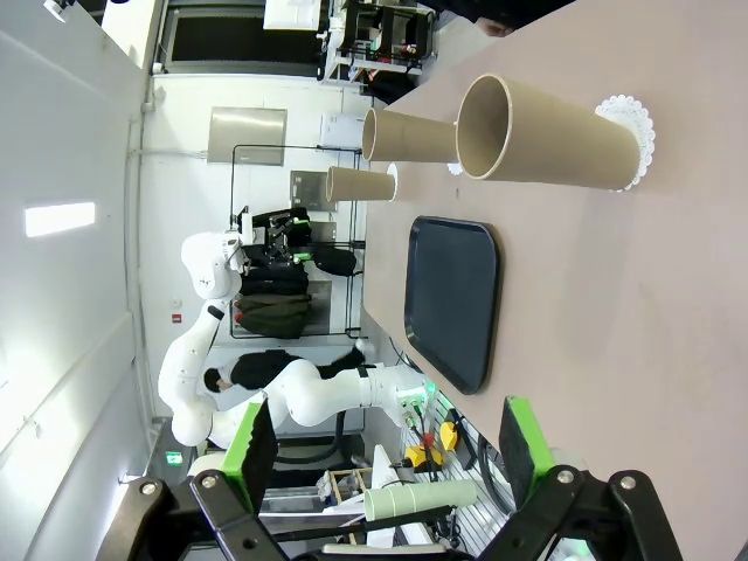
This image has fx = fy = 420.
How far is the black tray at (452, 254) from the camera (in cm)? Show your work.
Actual size ≈ 26.3 cm
Edges: (445, 375), (457, 221)
Size in the image = sqrt((457 - 445)^2 + (375 - 221)^2) = 154 px
Depth = focal length * actual size / size in the image = 420 * 26.3 / 154 = 71.7 cm
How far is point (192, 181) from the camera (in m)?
3.963
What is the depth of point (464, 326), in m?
0.669
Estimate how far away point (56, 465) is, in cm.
202.6
